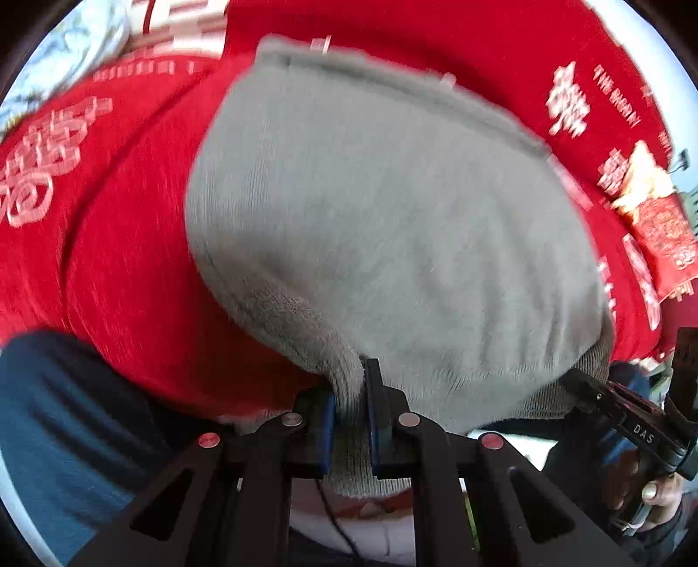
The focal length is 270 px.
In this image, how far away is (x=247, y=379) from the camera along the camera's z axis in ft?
0.39

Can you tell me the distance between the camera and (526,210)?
20.5 centimetres

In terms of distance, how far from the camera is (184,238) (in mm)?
125

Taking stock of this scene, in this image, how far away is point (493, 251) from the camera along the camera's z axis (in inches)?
6.61

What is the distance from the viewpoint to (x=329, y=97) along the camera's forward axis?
0.18m

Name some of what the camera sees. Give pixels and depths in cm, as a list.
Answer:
- grey knit garment (392,227): 14.9 cm

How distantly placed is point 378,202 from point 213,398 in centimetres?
14.1

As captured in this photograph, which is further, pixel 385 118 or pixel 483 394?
pixel 385 118

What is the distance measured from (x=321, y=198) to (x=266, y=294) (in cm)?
6.6

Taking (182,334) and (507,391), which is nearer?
(182,334)

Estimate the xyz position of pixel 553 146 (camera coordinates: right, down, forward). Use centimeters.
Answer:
(51.4, -38.4, 46.0)

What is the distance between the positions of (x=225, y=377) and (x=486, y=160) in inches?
10.98

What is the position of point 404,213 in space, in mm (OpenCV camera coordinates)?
(32, -50, 155)

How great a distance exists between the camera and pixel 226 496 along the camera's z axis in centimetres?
5.2

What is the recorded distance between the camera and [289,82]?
0.18m

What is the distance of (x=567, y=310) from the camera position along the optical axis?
18.6 centimetres

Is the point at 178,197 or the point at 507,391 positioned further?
the point at 507,391

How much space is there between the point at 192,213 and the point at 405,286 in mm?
123
